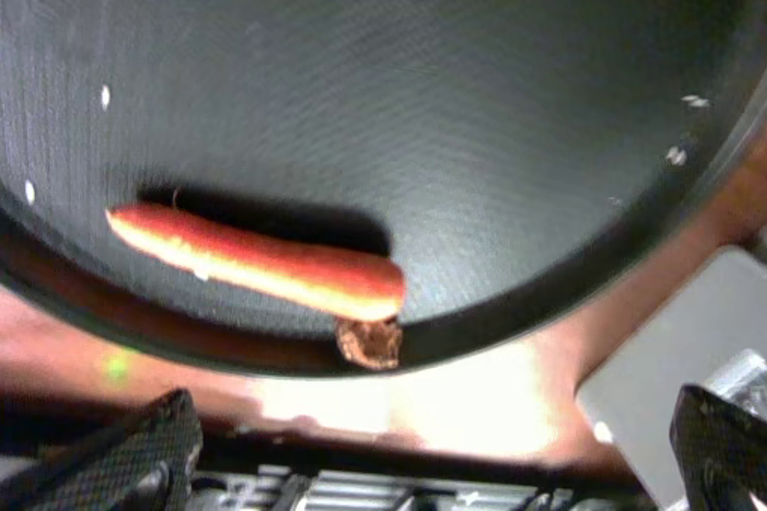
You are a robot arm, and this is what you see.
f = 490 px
Sideways adjustment for the carrot located at [259, 263]? Use cm. A rough figure will do. Answer: left by 8 centimetres
How far away along the pointing direction is the carrot located at [259, 263] from the gripper fingertips? Use cm. A rough figure will do. Answer: 12 centimetres
